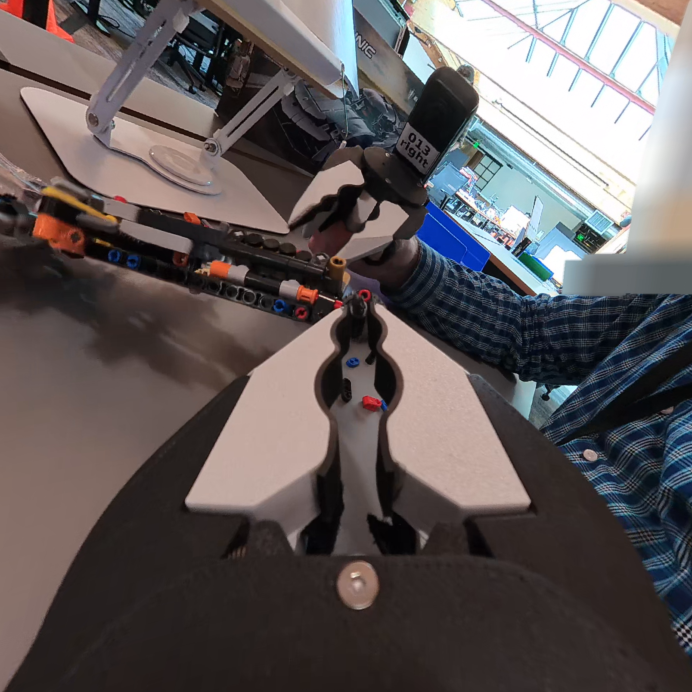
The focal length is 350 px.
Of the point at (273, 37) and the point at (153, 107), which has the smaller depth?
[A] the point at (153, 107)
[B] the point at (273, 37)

B

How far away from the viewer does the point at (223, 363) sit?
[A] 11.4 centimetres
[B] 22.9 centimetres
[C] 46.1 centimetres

B

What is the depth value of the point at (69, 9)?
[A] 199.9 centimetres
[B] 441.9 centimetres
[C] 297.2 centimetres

C

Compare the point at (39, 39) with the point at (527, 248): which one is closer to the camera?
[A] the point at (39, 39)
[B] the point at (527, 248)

A

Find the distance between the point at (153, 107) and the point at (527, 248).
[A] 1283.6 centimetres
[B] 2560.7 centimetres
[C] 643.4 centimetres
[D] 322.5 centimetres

D

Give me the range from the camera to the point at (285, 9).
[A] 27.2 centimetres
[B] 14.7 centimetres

A

